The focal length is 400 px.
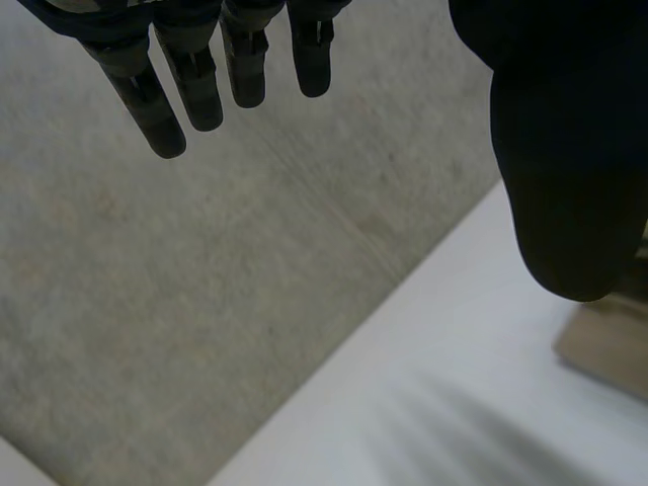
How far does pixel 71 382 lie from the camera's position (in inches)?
22.54

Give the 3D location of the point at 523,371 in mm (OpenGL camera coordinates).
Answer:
(154, -96, -305)

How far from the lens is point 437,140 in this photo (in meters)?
0.693

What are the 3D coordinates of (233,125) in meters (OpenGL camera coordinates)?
(-0.144, 0.191, -0.622)

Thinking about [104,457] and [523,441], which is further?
[104,457]

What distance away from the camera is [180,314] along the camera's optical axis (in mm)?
604

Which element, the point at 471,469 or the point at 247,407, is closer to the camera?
the point at 471,469

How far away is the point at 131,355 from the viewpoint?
1.933 feet

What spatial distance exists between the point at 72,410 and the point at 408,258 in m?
0.565

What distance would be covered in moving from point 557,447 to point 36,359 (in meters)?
0.643

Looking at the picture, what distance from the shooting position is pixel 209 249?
61.3cm

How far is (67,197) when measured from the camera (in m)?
0.573

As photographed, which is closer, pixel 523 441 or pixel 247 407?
pixel 523 441

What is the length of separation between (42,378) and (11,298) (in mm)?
122

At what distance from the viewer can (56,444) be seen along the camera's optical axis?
0.568 metres

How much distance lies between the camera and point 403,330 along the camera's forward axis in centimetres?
51.9

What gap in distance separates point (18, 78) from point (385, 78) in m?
0.552

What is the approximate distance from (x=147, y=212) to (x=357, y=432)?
1.413 feet

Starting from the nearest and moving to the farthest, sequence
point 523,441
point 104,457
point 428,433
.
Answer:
1. point 523,441
2. point 428,433
3. point 104,457

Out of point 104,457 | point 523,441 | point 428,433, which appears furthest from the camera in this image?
point 104,457

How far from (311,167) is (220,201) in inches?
6.12

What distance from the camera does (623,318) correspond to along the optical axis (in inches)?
10.83

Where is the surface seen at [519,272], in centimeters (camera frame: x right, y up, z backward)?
(20.6, -2.8, -41.8)
